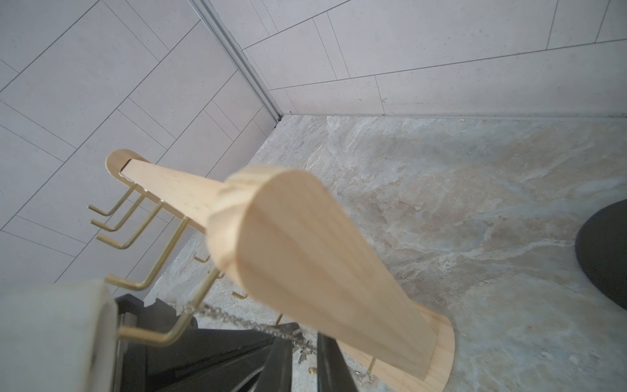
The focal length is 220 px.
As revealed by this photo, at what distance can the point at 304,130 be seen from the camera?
615 mm

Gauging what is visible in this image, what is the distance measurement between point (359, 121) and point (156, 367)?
516 mm

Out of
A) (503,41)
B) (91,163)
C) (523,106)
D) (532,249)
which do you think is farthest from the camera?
(91,163)

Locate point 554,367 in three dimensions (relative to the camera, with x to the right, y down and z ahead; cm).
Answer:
(22.0, 12.9, 19.1)

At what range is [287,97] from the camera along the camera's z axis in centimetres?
68.4

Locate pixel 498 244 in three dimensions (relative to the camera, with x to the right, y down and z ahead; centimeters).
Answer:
(22.8, 4.0, 25.6)

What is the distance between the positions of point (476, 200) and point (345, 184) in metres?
0.21

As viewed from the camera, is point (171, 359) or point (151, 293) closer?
point (171, 359)

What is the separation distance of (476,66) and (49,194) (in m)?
0.87

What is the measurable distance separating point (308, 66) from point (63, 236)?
0.71 metres

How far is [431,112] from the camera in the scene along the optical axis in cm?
42.5

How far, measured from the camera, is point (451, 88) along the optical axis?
14.52 inches

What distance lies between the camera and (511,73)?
30.6 cm

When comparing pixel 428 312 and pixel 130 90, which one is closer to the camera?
pixel 428 312

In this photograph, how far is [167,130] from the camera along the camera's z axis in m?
0.60

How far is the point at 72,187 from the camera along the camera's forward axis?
520 mm

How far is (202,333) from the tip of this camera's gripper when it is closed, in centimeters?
8.0

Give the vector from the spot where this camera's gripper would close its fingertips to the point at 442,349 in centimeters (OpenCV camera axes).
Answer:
(14.6, 8.8, 13.5)

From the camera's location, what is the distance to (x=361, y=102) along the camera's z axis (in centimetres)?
51.7

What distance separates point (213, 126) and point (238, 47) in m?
0.22

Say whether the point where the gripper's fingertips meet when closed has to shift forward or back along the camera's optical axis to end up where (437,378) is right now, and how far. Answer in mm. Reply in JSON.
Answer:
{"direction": "forward", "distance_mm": 128}

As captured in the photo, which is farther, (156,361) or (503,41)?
(503,41)

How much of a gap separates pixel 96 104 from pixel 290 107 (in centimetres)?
49.0

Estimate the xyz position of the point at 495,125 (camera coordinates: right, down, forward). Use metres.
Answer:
(0.290, -0.115, 0.330)

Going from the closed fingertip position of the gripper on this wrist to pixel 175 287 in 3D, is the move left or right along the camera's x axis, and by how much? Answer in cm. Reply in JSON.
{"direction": "left", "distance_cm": 32.7}

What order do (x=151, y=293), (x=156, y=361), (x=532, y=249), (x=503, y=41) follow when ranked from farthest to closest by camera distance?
1. (x=151, y=293)
2. (x=503, y=41)
3. (x=532, y=249)
4. (x=156, y=361)

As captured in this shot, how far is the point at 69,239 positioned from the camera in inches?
21.36
